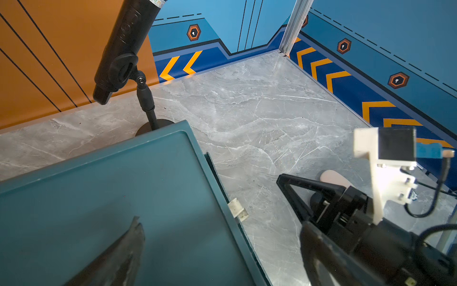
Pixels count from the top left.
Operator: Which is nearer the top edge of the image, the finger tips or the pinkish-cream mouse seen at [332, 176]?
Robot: the pinkish-cream mouse seen at [332, 176]
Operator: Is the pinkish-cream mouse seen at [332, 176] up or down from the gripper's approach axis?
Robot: down
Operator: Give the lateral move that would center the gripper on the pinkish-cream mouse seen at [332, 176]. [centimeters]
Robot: 26.6 cm to the right
